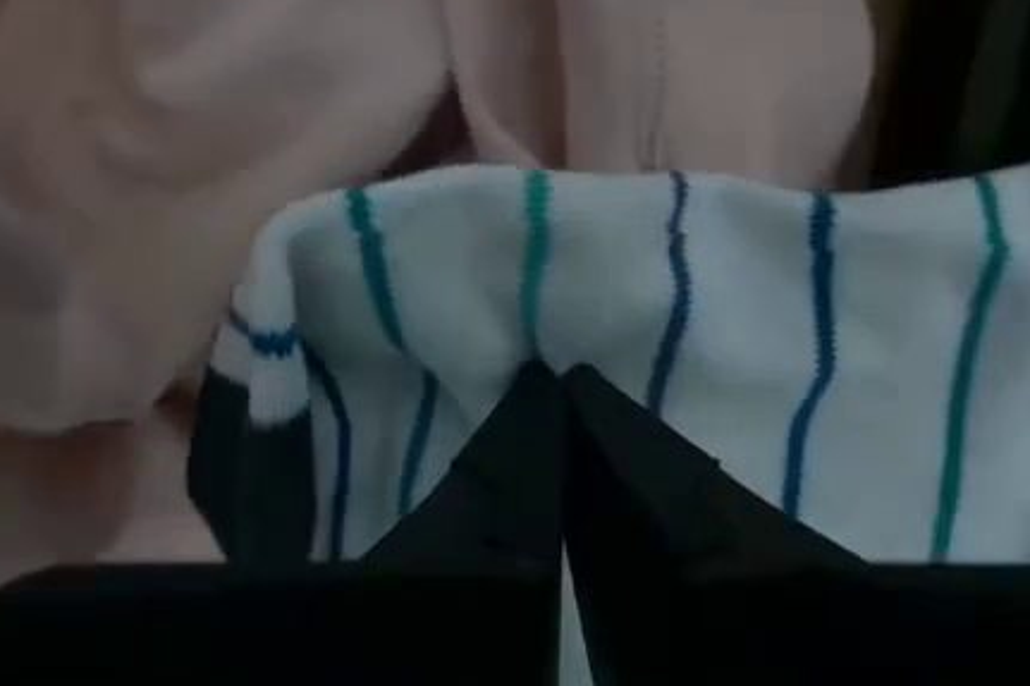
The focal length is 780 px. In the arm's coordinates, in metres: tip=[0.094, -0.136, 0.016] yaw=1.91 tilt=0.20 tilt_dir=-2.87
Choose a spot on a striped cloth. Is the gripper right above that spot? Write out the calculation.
Striped cloth: at (538, 316)
Where the gripper would land: (553, 375)
Error right in the picture ≈ -0.002 m
Error up in the picture ≈ 0.011 m
Picture right, in the arm's axes = (cos(yaw), sin(yaw)) = (cos(1.91), sin(1.91)) = (-0.333, 0.943)
Picture up, in the arm's axes = (-sin(yaw), cos(yaw)) = (-0.943, -0.333)
Move = error right * picture right + error up * picture up = -0.002 * (-0.333, 0.943) + 0.011 * (-0.943, -0.333) = (-0.010, -0.006) m
Goal = tip + move = (0.094, -0.136) + (-0.010, -0.006) = (0.084, -0.142) m
Distance to move = sqrt((-0.010)^2 + (-0.006)^2) = 0.012 m
Lined up (within 0.02 m)? 0.012 < 0.02, so yes
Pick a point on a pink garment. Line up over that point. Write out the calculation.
Pink garment: at (192, 137)
Where the gripper would land: (553, 375)
Error right in the picture ≈ -0.053 m
Error up in the picture ≈ 0.036 m
Picture right, in the arm's axes = (cos(yaw), sin(yaw)) = (cos(1.91), sin(1.91)) = (-0.333, 0.943)
Picture up, in the arm's axes = (-sin(yaw), cos(yaw)) = (-0.943, -0.333)
Move = error right * picture right + error up * picture up = -0.053 * (-0.333, 0.943) + 0.036 * (-0.943, -0.333) = (-0.016, -0.062) m
Goal = tip + move = (0.094, -0.136) + (-0.016, -0.062) = (0.078, -0.198) m
Distance to move = sqrt((-0.016)^2 + (-0.062)^2) = 0.064 m
Lined up before moving (within 0.02 m)? 0.064 >= 0.02, so no
